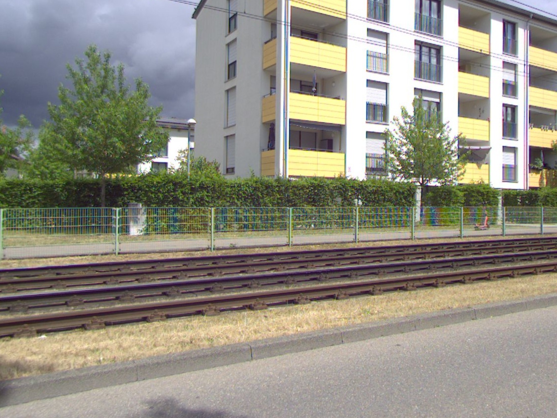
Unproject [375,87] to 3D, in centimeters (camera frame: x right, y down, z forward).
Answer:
(545, -657, 2720)

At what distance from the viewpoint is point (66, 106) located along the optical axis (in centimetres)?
1709

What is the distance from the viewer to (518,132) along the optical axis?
110 ft

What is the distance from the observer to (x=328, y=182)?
2149 centimetres

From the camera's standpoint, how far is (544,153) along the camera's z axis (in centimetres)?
3667

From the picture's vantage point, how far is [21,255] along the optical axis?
10.8m

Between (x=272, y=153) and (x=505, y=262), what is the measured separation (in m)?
15.5

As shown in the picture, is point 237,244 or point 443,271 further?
point 237,244

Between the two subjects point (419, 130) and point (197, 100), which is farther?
point (197, 100)

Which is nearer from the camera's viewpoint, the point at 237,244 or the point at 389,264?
the point at 389,264

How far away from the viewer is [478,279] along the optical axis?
29.5ft

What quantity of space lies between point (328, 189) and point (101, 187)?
9.57 meters

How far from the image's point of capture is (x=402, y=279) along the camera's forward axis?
8652 millimetres

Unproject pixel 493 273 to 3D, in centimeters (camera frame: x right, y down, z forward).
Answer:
(431, 123, 992)

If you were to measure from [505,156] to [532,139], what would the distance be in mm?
3174

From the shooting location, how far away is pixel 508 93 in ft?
107

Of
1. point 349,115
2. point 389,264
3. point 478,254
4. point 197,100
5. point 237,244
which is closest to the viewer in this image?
point 389,264

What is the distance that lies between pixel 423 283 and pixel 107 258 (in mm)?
6992

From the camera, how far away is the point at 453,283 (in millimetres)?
8649

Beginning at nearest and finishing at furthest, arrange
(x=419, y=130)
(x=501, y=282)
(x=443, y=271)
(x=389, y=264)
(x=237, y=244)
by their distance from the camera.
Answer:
(x=501, y=282) < (x=443, y=271) < (x=389, y=264) < (x=237, y=244) < (x=419, y=130)

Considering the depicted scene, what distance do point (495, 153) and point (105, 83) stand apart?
25.5 metres

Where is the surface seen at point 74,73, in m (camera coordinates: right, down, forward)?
(-6.84, -4.36, 16.02)

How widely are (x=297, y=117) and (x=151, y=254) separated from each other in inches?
583
